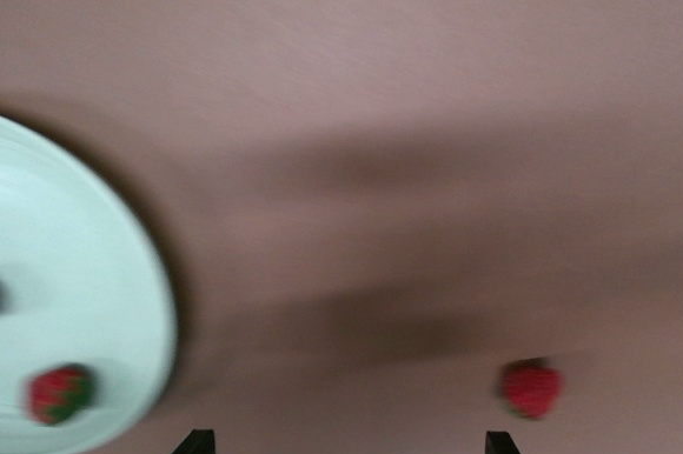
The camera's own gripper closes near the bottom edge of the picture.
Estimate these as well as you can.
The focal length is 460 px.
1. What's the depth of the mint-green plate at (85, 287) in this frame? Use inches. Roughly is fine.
Approx. 10 inches.
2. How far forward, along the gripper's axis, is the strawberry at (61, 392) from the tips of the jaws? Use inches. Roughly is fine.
Approx. 3 inches.
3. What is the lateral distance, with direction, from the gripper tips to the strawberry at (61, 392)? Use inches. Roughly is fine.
Left 7 inches.
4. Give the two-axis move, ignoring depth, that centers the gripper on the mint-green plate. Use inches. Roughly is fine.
Left 6 inches / up 2 inches.
